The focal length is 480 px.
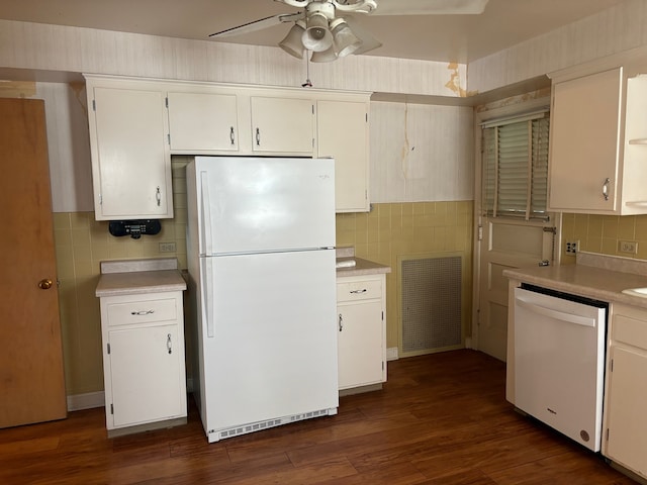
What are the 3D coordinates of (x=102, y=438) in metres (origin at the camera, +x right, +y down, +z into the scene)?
(-1.35, 1.19, 2.94)

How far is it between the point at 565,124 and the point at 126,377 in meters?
3.08

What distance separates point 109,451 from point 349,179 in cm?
236

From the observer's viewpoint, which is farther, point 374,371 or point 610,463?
point 374,371

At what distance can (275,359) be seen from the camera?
117 inches

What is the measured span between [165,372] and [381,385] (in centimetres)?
157

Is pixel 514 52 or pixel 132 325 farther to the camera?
pixel 514 52

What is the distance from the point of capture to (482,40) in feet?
10.8

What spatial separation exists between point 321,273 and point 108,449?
1.62m

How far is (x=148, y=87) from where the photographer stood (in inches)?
121

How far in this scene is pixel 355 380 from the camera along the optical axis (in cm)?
343

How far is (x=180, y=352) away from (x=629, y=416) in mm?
2459

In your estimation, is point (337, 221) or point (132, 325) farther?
point (337, 221)

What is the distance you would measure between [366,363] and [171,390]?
133cm

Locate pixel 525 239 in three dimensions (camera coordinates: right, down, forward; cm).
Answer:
(162, -2, 388)

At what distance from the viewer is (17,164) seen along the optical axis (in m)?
3.00

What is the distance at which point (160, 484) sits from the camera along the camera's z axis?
8.07ft

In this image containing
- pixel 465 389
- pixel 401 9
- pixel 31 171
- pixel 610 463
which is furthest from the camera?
pixel 465 389

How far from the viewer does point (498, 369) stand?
3.96 metres

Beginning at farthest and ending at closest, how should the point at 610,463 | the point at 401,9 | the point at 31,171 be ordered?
the point at 31,171
the point at 610,463
the point at 401,9

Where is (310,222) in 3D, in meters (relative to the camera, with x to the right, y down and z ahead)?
(-0.08, -0.12, 2.98)

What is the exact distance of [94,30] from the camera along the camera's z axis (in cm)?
295

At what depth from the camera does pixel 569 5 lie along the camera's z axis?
8.82 ft
